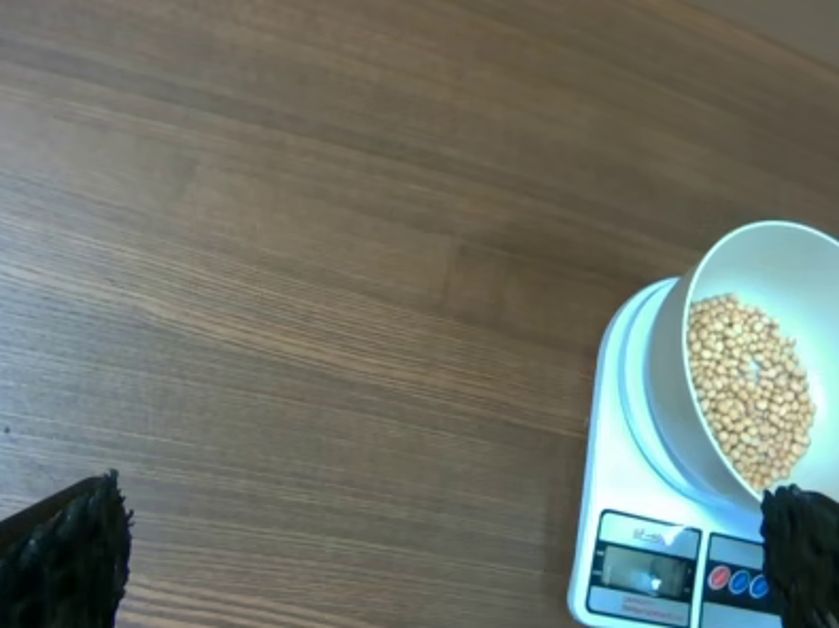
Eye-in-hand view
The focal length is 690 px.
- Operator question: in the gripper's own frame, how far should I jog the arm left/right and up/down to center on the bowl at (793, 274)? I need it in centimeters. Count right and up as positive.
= 20.0, -11.0
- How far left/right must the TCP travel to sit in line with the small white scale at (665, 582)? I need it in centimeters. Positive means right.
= 11.4
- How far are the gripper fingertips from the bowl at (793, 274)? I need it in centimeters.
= 38.2
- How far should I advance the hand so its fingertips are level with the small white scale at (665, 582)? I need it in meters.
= 0.201
